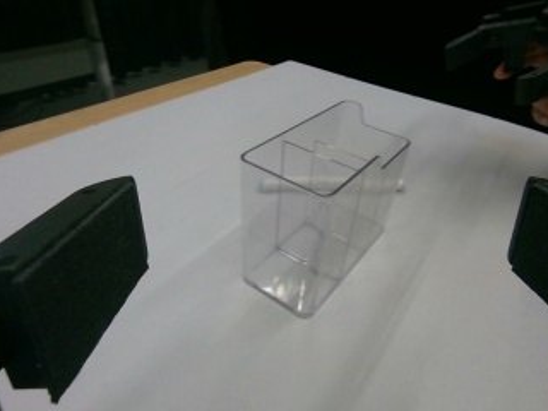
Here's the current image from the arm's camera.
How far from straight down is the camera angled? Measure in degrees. 53 deg
